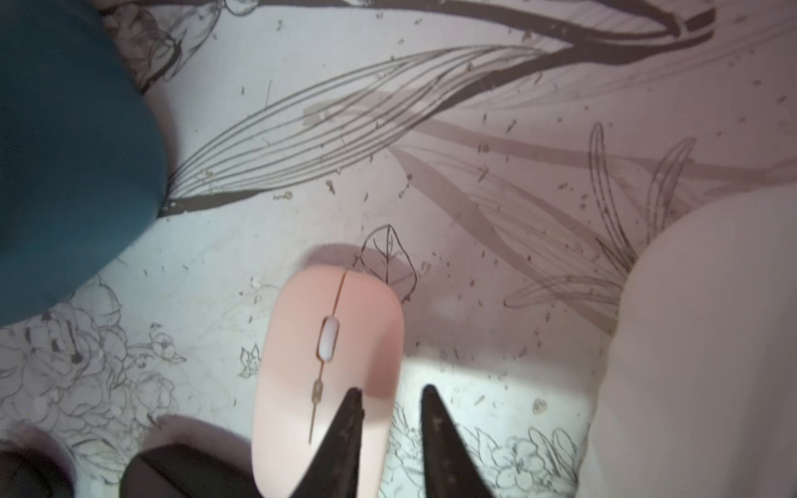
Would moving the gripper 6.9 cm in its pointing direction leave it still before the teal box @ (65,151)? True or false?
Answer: false
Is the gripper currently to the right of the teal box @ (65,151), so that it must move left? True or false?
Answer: true
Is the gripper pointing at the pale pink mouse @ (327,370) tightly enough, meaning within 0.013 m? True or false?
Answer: false
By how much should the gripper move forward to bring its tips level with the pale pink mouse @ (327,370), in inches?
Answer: about 0.4 in
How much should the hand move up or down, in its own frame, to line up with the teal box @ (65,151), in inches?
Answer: 2.8 in up
